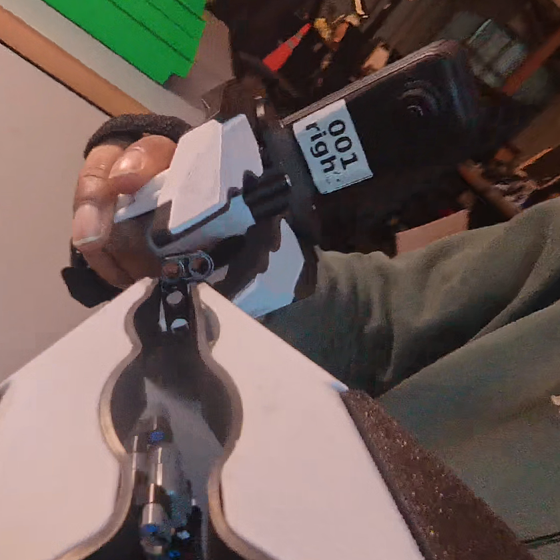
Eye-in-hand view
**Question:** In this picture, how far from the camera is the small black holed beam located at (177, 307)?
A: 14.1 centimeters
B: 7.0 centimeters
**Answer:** A

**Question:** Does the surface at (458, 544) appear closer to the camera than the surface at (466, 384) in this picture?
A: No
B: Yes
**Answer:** B

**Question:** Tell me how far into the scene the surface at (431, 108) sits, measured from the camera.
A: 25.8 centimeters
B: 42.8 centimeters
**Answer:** A

